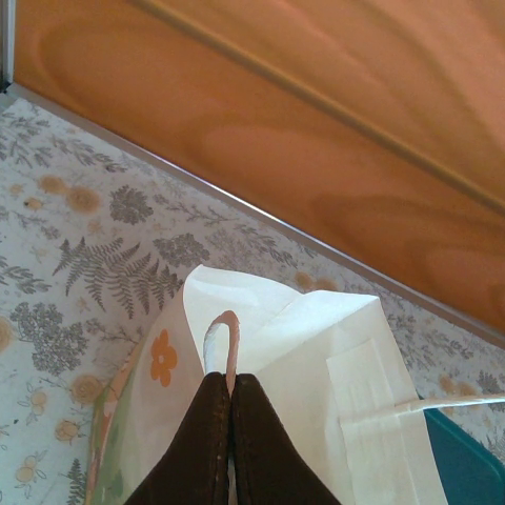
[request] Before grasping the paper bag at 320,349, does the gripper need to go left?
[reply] no
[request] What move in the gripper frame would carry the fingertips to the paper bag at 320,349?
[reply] 56 mm to the right / 90 mm down / 124 mm forward
